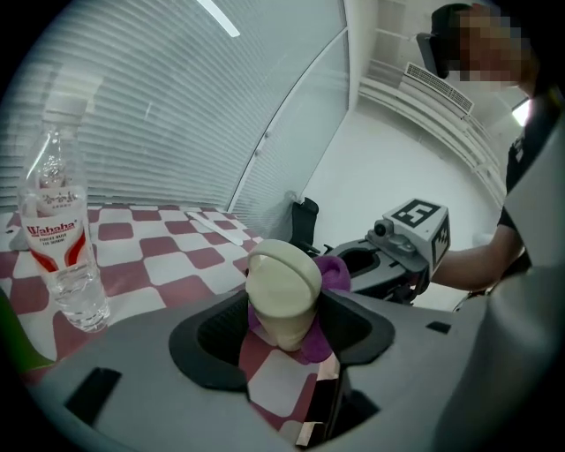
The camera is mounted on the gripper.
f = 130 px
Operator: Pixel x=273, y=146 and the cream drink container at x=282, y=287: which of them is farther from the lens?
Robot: My answer is pixel x=273, y=146.
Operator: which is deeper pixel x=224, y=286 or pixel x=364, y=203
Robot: Looks like pixel x=364, y=203.
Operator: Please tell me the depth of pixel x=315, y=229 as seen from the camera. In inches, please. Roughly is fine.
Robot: Approximately 71 inches.
